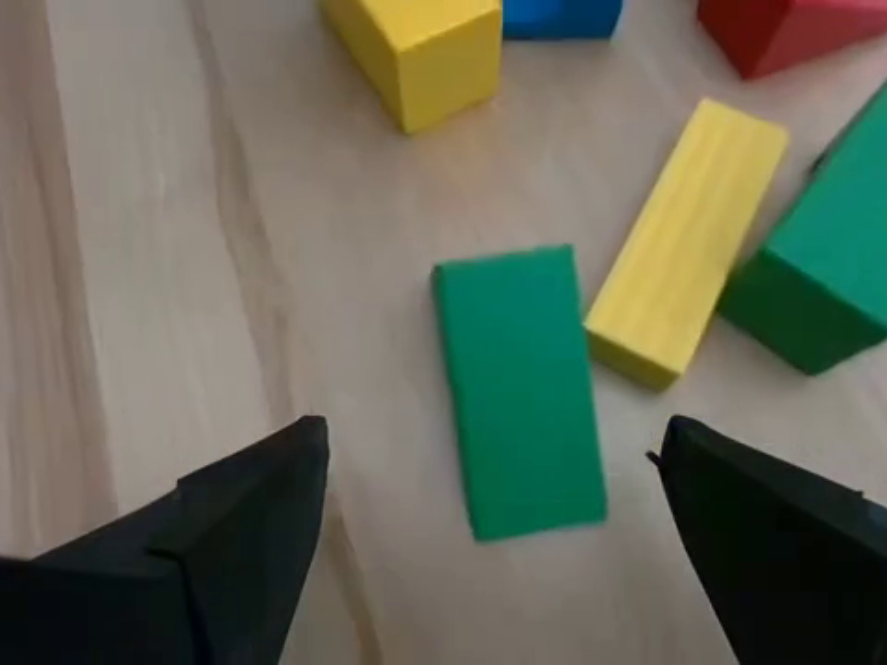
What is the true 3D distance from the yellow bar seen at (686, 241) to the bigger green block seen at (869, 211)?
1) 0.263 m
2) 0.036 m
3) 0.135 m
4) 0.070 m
2) 0.036 m
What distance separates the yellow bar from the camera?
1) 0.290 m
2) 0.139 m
2) 0.139 m
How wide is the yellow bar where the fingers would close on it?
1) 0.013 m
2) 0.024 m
2) 0.024 m
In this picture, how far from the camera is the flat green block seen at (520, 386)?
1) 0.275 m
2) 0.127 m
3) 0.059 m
2) 0.127 m
